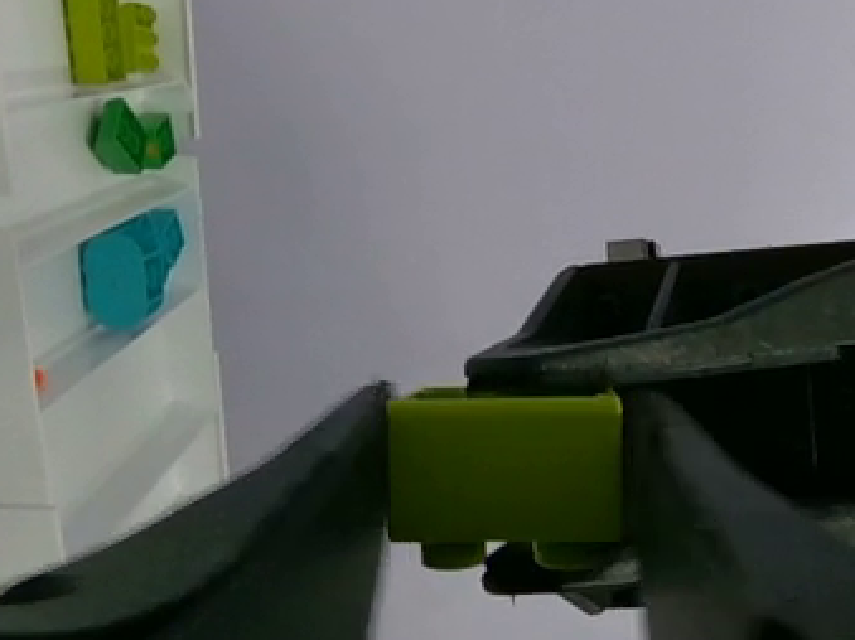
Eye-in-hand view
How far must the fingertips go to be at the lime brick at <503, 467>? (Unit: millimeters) 19
